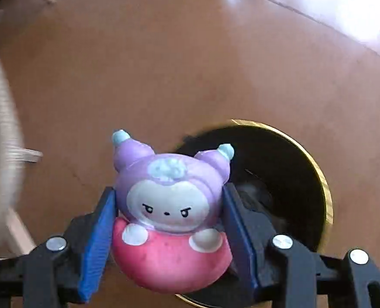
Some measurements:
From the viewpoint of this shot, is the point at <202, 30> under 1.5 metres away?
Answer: yep
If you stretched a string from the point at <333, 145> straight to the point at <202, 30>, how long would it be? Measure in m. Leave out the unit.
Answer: 0.492
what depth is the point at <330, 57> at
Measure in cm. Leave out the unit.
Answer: 61.5
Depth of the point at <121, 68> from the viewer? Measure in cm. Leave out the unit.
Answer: 74.4
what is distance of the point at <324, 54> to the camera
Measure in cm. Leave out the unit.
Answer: 62.3
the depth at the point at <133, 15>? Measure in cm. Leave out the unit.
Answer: 81.7
